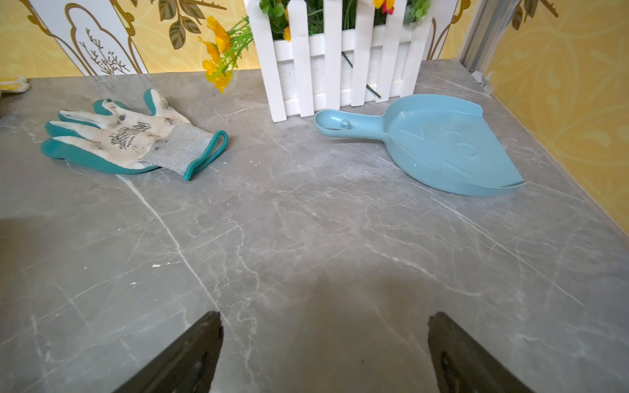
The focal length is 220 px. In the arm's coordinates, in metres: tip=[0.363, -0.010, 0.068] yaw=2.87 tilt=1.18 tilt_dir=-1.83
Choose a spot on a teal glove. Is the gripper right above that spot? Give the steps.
Teal glove: pixel (129, 139)
Spot straight below the gripper: (322, 349)
Offset right in the picture: about -0.223 m
Offset up in the picture: about 0.188 m
Picture right, in the arm's axes = (cos(yaw), sin(yaw)) = (cos(2.87), sin(2.87)) = (-0.963, 0.268)
Picture up, in the arm's axes = (-sin(yaw), cos(yaw)) = (-0.268, -0.963)
Move = offset right * picture right + offset up * picture up = -0.223 * (-0.963, 0.268) + 0.188 * (-0.268, -0.963) = (0.164, -0.241) m
Goal = tip + move = (0.363, -0.010) + (0.164, -0.241) = (0.527, -0.251) m
Distance to move = sqrt(0.164^2 + (-0.241)^2) = 0.292 m
Lined up (within 0.02 m)? 0.292 >= 0.02, so no
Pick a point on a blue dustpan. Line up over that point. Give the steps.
Blue dustpan: pixel (439, 142)
Spot straight below the gripper: (322, 349)
Offset right in the picture: about 0.132 m
Offset up in the picture: about 0.185 m
Picture right, in the arm's axes = (cos(yaw), sin(yaw)) = (cos(2.87), sin(2.87)) = (-0.963, 0.268)
Picture up, in the arm's axes = (-sin(yaw), cos(yaw)) = (-0.268, -0.963)
Move = offset right * picture right + offset up * picture up = 0.132 * (-0.963, 0.268) + 0.185 * (-0.268, -0.963) = (-0.177, -0.143) m
Goal = tip + move = (0.363, -0.010) + (-0.177, -0.143) = (0.186, -0.153) m
Distance to move = sqrt((-0.177)^2 + (-0.143)^2) = 0.228 m
Lined up to begin with (within 0.02 m)? 0.228 >= 0.02, so no
